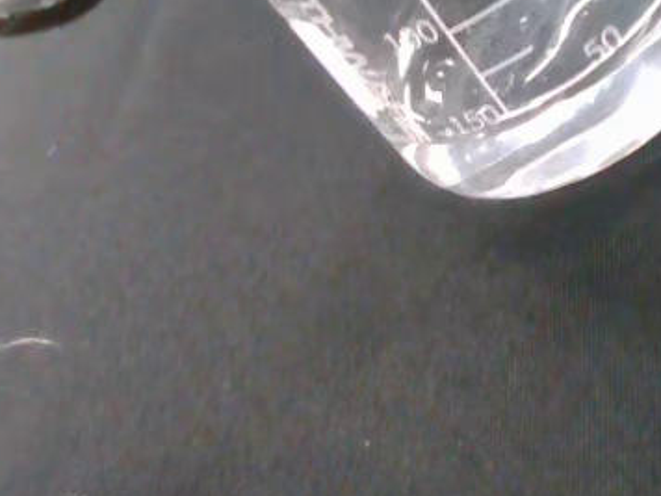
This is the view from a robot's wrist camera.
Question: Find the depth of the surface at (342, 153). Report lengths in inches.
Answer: Somewhere near 9 in.

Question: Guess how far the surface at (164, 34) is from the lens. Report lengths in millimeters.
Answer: It's roughly 326 mm from the lens.

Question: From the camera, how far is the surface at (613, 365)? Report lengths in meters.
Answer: Roughly 0.16 m from the viewpoint.

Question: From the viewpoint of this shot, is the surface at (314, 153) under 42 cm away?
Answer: Yep

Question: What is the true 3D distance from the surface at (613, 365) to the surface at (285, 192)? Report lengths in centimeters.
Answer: It comes to 10 cm.

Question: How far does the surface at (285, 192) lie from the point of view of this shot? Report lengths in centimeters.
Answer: Around 23 cm.

